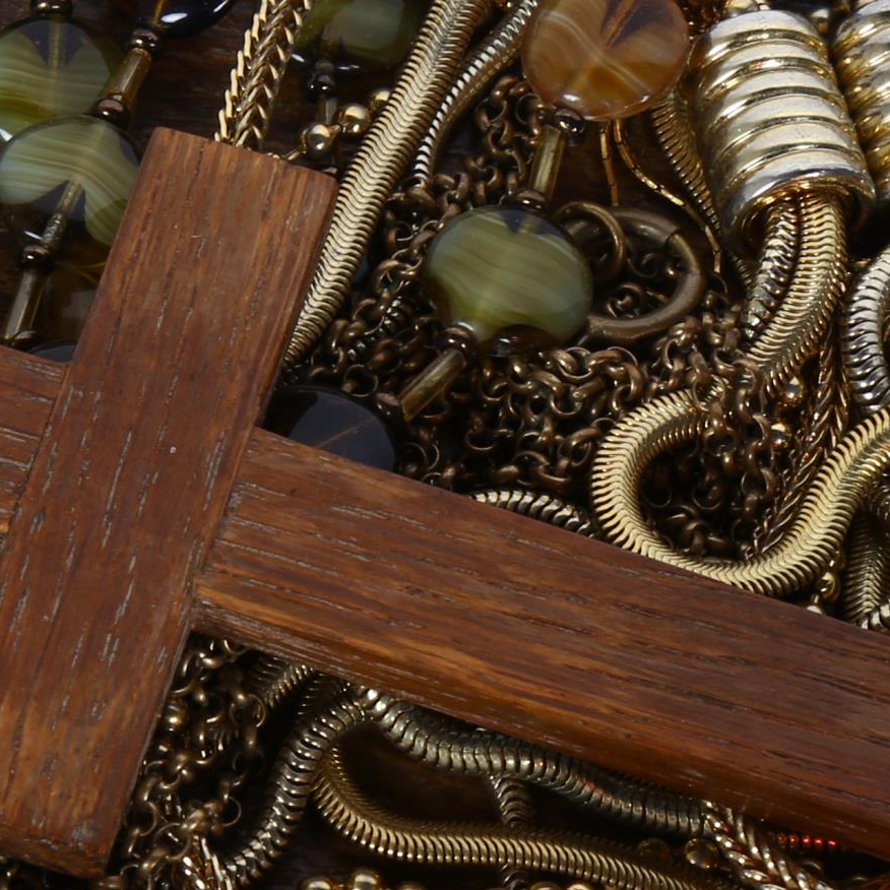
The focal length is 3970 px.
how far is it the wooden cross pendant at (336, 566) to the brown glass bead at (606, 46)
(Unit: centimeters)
7.0 centimetres
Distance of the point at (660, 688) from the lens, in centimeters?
39.1 centimetres
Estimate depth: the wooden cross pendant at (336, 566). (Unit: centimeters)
39.6 centimetres
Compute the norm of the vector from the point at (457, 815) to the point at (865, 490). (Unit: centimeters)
5.5 centimetres
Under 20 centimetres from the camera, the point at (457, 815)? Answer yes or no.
no
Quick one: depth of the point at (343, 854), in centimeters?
41.4 centimetres
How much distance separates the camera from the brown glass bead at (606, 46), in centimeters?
42.6 centimetres
